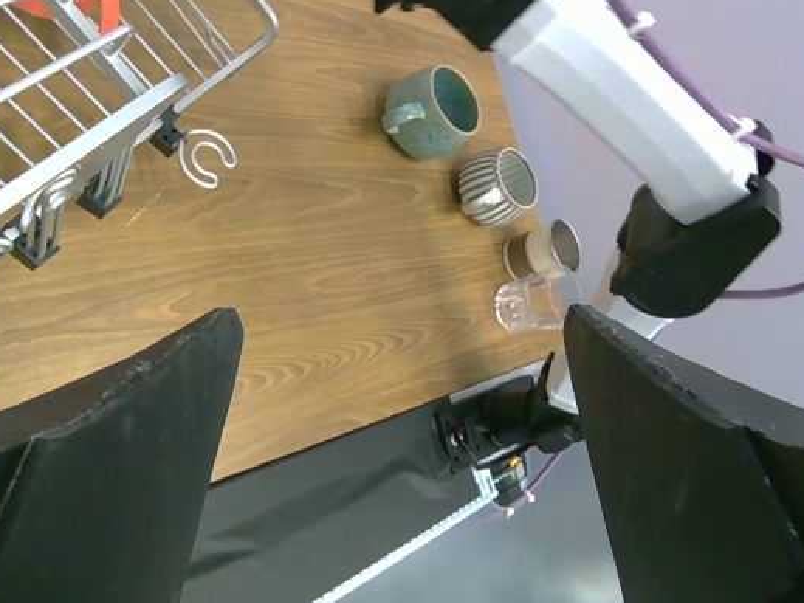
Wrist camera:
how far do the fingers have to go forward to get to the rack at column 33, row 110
Something like 27.3 cm.
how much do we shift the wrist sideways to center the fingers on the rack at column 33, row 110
Roughly 26.9 cm left.
